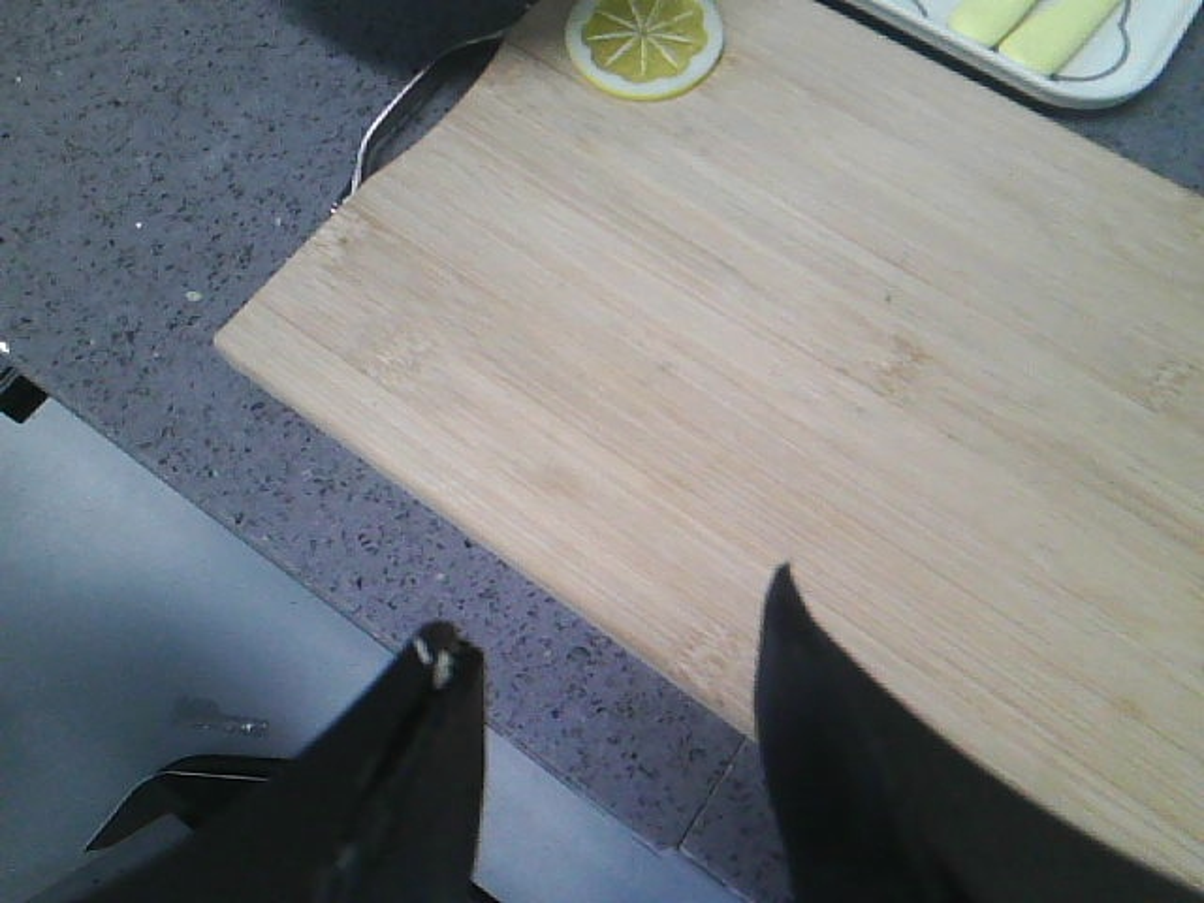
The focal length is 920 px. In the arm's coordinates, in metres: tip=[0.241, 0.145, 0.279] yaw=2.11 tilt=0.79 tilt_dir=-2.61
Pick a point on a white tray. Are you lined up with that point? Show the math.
White tray: at (1131, 47)
Spot straight below the gripper: (621, 782)
Error right in the image ~ 0.205 m
Error up in the image ~ 0.262 m
Image right, in the arm's axes = (cos(yaw), sin(yaw)) = (cos(2.11), sin(2.11)) = (-0.513, 0.858)
Image up, in the arm's axes = (-sin(yaw), cos(yaw)) = (-0.858, -0.513)
Move = error right * image right + error up * image up = 0.205 * (-0.513, 0.858) + 0.262 * (-0.858, -0.513) = (-0.330, 0.041) m
New position = tip + move = (0.241, 0.145) + (-0.330, 0.041) = (-0.089, 0.186) m
Distance to move = sqrt((-0.330)**2 + 0.041**2) = 0.333 m
Lined up (within 0.02 m)? 0.333 >= 0.02, so no
